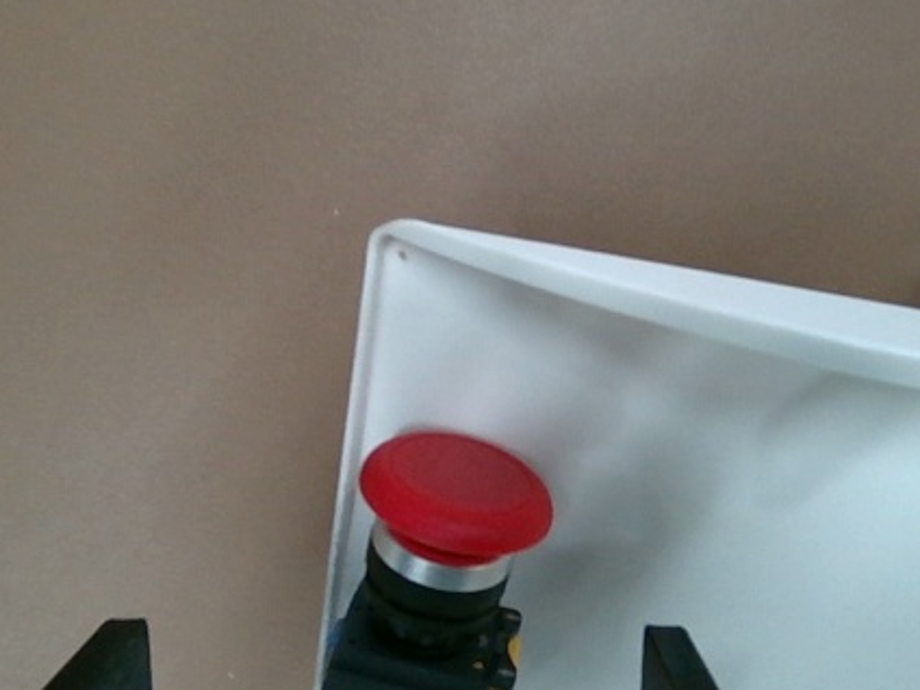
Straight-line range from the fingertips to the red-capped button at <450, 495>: 0.03m.
